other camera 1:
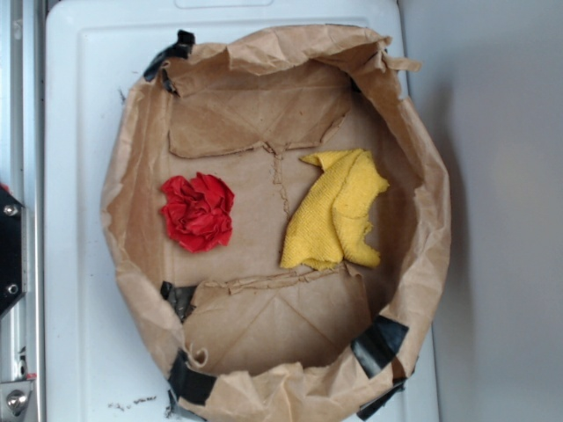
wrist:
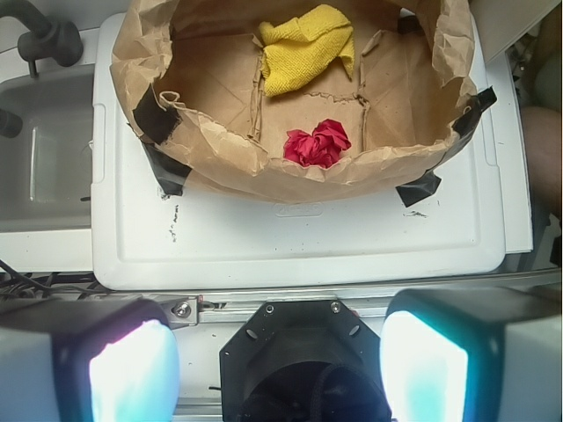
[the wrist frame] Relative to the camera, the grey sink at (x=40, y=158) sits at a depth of 31.6cm.
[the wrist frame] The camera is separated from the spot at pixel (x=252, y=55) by 28.6cm.
